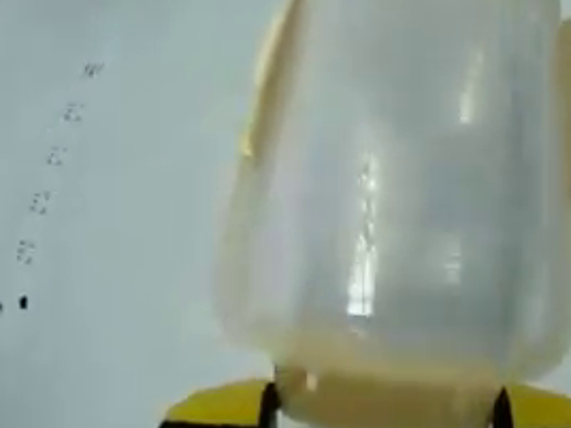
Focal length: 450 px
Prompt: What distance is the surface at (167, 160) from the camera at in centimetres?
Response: 31.3 centimetres.

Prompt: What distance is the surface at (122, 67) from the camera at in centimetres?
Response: 36.6 centimetres.

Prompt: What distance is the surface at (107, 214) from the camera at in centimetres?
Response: 31.5 centimetres.

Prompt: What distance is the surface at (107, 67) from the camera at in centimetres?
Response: 37.3 centimetres.

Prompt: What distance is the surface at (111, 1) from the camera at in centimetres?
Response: 41.4 centimetres.

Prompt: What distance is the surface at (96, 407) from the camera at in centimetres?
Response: 27.0 centimetres.

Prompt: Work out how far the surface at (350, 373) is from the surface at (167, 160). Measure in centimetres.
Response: 23.9 centimetres.

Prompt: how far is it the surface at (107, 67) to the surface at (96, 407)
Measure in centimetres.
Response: 28.0 centimetres.

